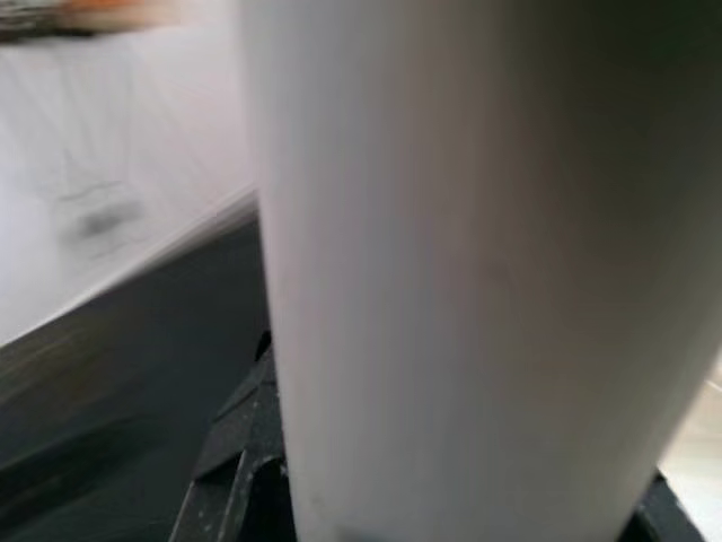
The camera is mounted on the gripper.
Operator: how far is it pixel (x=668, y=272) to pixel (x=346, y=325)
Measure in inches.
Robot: 1.3 inches
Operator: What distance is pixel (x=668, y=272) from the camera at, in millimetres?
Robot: 47 millimetres
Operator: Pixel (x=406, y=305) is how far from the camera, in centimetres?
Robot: 5.0 centimetres
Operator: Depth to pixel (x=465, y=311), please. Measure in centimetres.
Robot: 4.9 centimetres
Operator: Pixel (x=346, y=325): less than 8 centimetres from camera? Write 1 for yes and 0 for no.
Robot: 1
